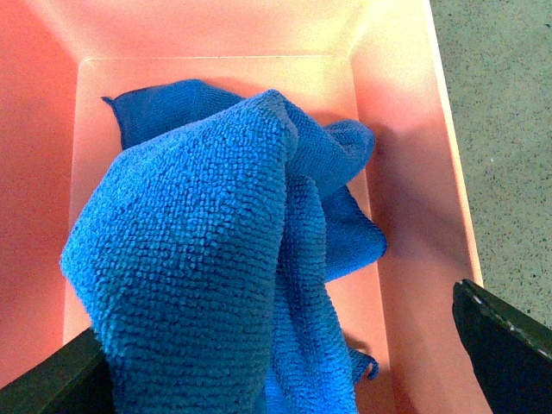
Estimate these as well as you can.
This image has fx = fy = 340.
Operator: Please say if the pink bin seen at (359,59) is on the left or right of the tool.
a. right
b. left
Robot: a.
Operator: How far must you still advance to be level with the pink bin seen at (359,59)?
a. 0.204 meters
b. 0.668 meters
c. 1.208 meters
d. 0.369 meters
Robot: a.
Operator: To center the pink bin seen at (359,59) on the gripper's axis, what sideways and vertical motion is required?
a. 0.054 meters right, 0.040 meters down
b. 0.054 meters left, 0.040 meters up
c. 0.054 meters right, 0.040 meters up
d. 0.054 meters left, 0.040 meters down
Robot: c.
